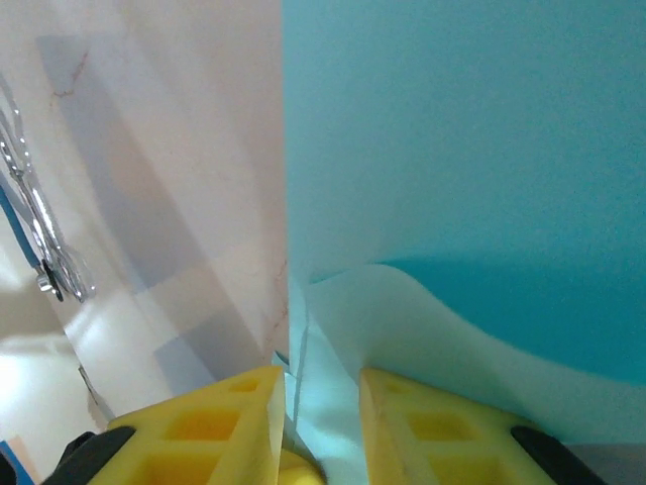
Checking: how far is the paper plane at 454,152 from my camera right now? 2.2 inches
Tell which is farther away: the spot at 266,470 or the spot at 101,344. The spot at 101,344
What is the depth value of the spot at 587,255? 1.9 inches
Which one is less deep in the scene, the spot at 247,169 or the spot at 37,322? The spot at 247,169
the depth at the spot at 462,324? 2.6 inches
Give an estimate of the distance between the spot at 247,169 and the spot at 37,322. 26.5 inches
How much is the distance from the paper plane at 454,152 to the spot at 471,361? 1.4 inches
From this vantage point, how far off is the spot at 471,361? 2.7 inches
